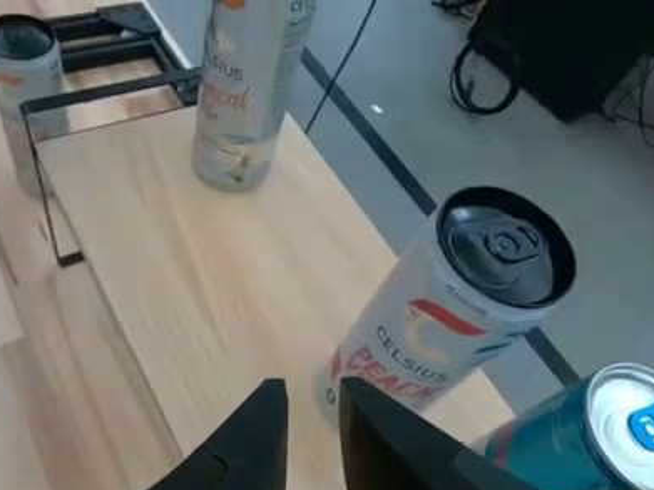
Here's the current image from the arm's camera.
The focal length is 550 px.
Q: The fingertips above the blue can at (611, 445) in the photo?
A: yes
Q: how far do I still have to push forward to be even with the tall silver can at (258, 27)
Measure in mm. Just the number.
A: 216
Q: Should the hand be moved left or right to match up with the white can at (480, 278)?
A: right
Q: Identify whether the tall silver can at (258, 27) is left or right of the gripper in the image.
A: left
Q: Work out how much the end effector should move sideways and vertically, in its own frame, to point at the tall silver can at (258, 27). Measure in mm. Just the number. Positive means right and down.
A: -15, -91
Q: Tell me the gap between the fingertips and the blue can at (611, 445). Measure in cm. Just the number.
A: 14.4
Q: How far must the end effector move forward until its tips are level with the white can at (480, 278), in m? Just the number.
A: 0.089
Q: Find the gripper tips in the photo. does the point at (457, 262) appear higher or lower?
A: higher
